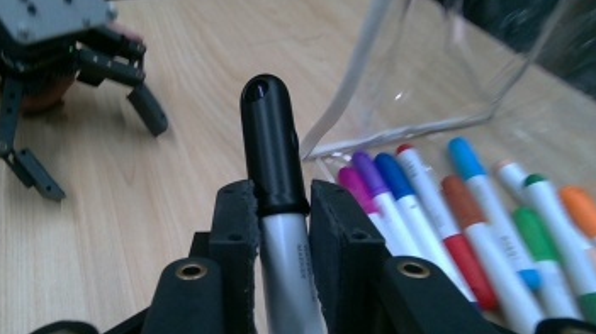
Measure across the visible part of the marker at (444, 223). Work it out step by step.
Actual size ≈ 13.1 cm
Edge pixels: (402, 146), (490, 307)
Apparent size = √((490 − 402)² + (307 − 146)²) = 183 px
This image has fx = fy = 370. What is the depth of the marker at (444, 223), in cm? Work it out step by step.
Distance from the camera = focal length × actual size ÷ apparent size = 370 × 13.1 ÷ 183 = 26.5 cm
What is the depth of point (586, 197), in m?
0.275
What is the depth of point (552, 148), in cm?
33.2
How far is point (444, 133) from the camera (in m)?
0.335
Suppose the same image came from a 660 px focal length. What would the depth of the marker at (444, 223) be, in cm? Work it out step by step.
Distance from the camera = focal length × actual size ÷ apparent size = 660 × 13.1 ÷ 183 = 47.2 cm
